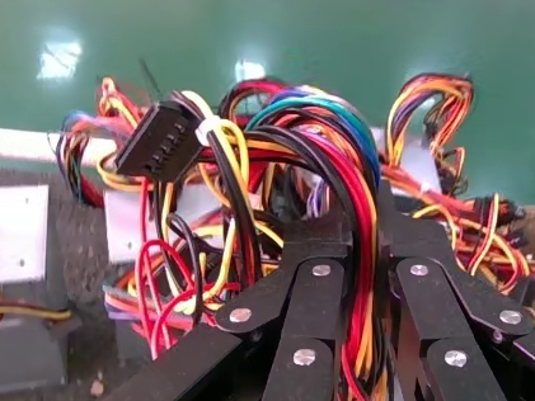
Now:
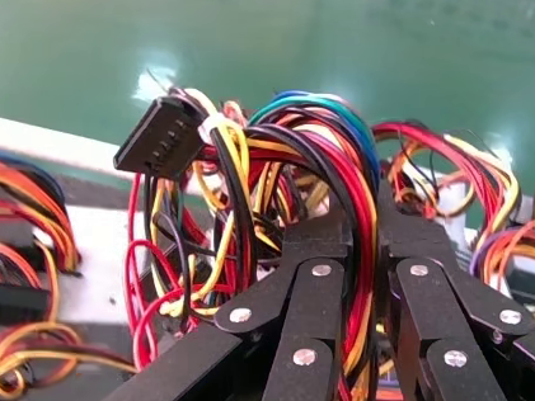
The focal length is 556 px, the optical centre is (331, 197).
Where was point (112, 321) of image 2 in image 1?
[24, 279]
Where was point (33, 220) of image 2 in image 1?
out of view
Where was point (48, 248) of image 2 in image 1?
out of view
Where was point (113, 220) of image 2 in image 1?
[13, 195]
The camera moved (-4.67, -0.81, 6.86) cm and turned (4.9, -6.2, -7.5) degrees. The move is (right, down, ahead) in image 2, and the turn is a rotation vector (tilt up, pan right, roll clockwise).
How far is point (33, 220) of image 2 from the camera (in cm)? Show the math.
Same point in image 1: out of view, so can't triangulate
Estimated depth ≈ 28.6 cm
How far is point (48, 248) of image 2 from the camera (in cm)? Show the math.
Same point in image 1: out of view, so can't triangulate
Estimated depth ≈ 30.2 cm
